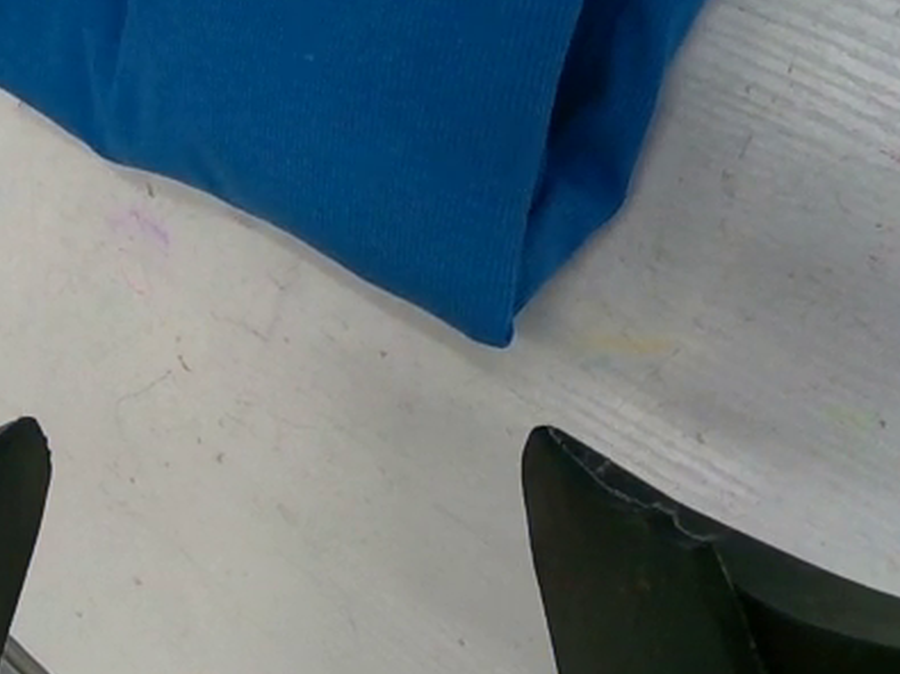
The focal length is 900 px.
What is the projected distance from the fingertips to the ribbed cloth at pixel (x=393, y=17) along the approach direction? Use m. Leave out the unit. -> 0.116
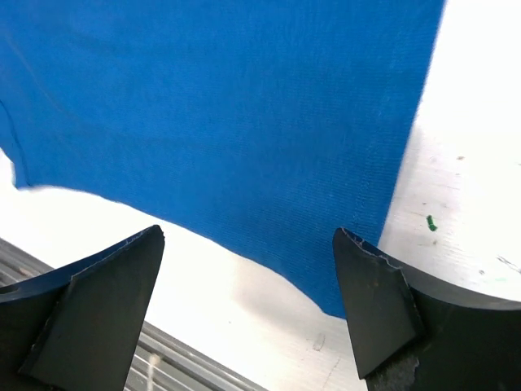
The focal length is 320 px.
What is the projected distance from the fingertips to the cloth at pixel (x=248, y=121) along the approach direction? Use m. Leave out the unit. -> 0.079
